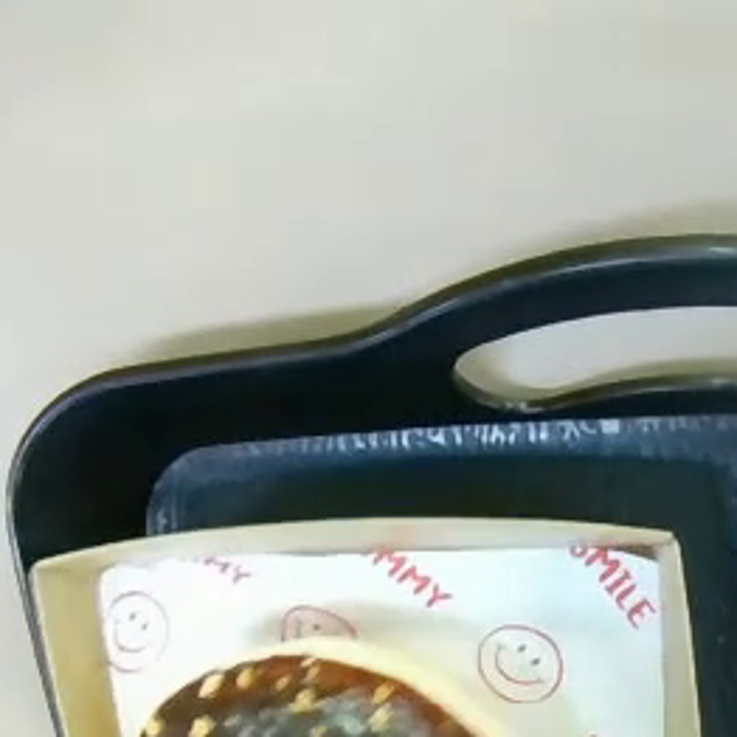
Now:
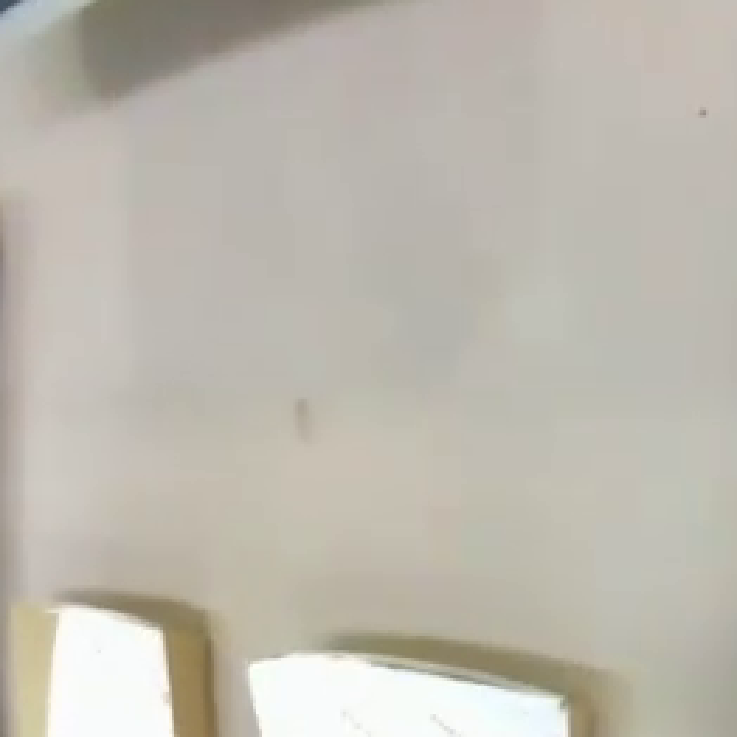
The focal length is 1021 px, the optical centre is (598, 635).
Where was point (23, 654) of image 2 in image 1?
out of view
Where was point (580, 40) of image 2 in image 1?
out of view
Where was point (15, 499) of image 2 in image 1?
out of view
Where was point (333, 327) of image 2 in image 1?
out of view
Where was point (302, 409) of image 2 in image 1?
out of view
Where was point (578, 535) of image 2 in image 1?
out of view
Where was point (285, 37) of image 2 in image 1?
out of view
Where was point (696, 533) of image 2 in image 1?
out of view
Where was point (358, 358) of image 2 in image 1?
out of view
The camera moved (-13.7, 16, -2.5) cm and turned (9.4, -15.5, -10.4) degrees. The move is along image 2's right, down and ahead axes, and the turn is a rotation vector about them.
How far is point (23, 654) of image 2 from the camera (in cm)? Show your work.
Match in image 1: out of view, so can't triangulate
Estimated depth ~ 47.6 cm
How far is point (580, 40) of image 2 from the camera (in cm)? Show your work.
Match in image 1: out of view, so can't triangulate
Estimated depth ~ 31.3 cm
